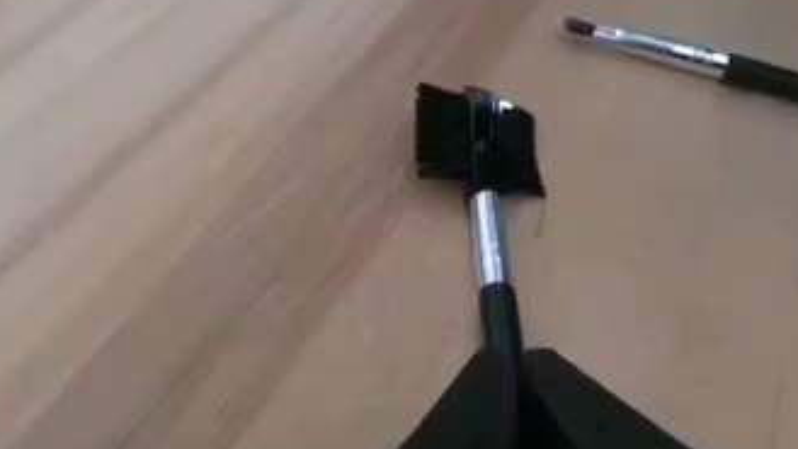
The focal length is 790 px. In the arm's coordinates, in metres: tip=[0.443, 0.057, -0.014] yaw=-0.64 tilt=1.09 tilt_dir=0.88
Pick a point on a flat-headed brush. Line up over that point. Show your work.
Flat-headed brush: pixel (481, 197)
Spot straight below the gripper: (520, 391)
Error right in the picture ~ -0.007 m
Error up in the picture ~ 0.021 m
Picture right, in the arm's axes = (cos(yaw), sin(yaw)) = (cos(-0.64), sin(-0.64)) = (0.802, -0.597)
Picture up, in the arm's axes = (-sin(yaw), cos(yaw)) = (0.597, 0.802)
Move = error right * picture right + error up * picture up = -0.007 * (0.802, -0.597) + 0.021 * (0.597, 0.802) = (0.007, 0.021) m
Target = tip + move = (0.443, 0.057) + (0.007, 0.021) = (0.450, 0.078) m
Distance to move = sqrt(0.007**2 + 0.021**2) = 0.022 m
Lined up before the move (within 0.02 m)? 0.022 >= 0.02, so no
